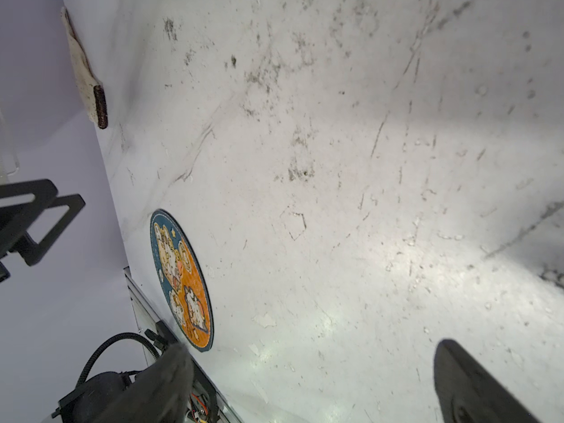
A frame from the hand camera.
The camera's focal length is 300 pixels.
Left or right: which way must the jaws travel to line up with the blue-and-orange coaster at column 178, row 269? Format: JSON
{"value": "left"}
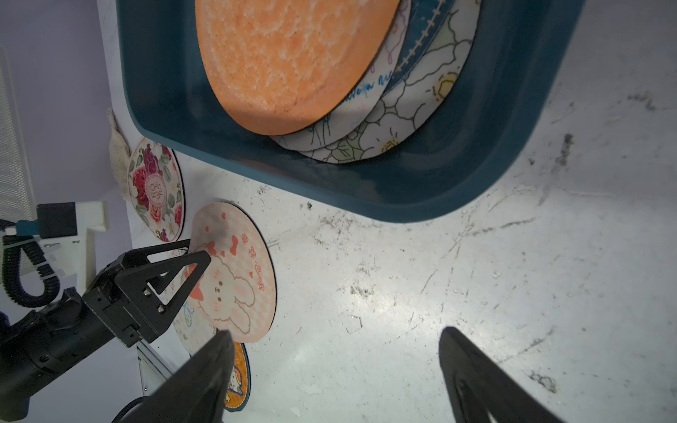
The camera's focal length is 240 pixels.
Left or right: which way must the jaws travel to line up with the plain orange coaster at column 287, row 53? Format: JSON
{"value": "left"}
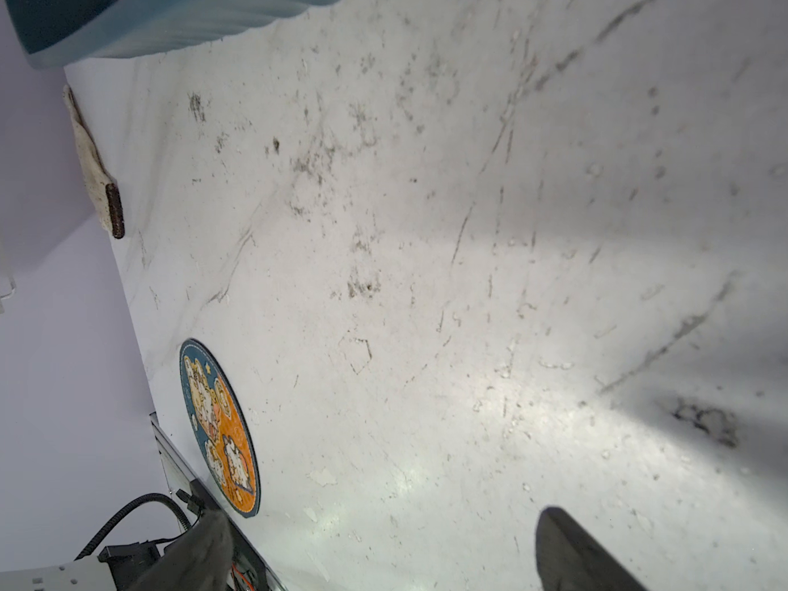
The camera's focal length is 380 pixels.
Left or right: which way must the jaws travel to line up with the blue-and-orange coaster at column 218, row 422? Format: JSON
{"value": "left"}
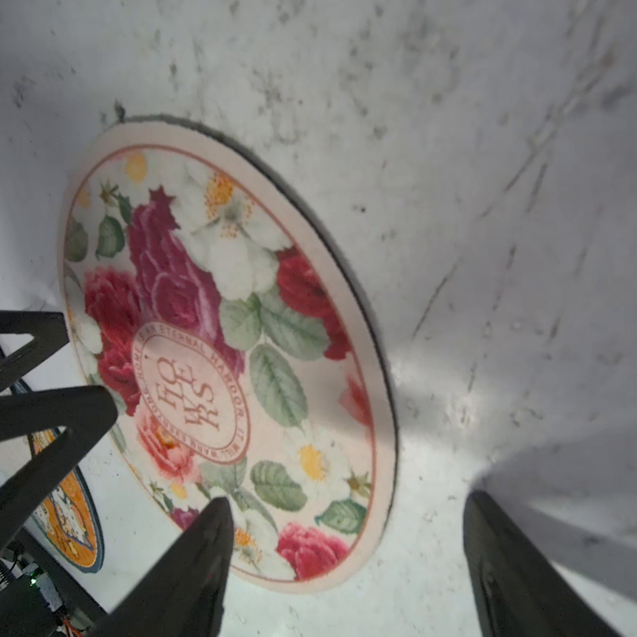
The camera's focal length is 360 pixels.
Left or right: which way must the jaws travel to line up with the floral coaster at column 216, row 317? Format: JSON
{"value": "left"}
